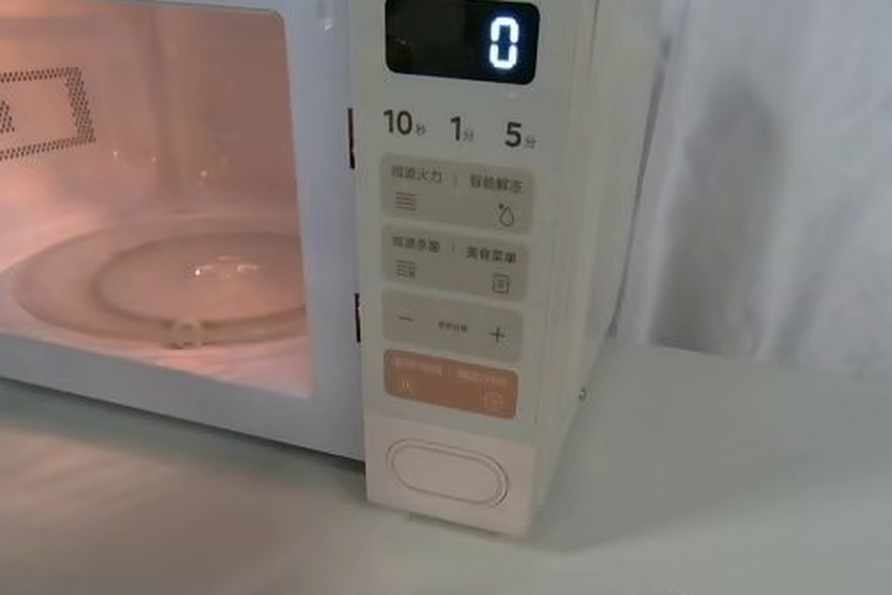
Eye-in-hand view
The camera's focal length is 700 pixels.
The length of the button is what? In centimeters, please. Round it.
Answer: about 6 centimetres
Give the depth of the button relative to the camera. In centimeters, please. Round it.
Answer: about 32 centimetres
